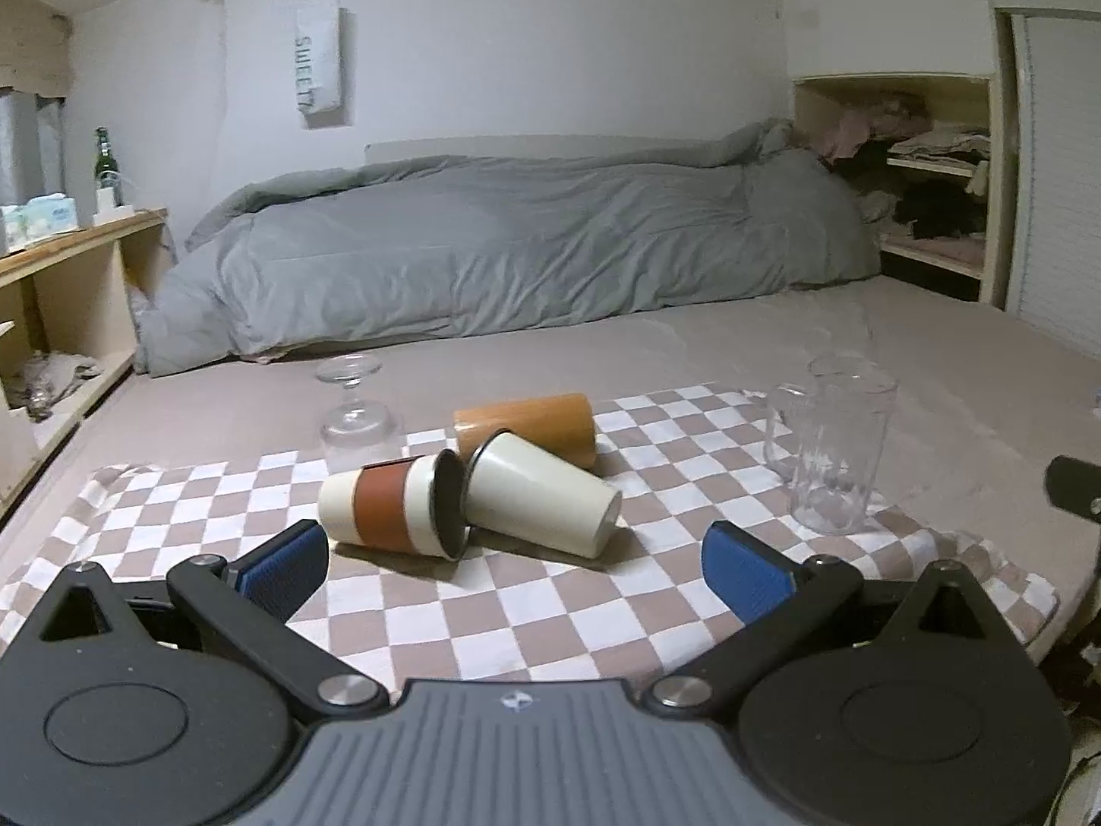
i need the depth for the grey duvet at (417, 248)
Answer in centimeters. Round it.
Around 114 cm
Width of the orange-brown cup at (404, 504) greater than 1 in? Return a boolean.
True
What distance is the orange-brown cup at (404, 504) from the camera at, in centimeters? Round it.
Around 39 cm
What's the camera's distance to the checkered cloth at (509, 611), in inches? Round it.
Around 14 in
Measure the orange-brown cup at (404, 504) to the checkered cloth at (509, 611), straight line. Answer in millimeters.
Around 105 mm
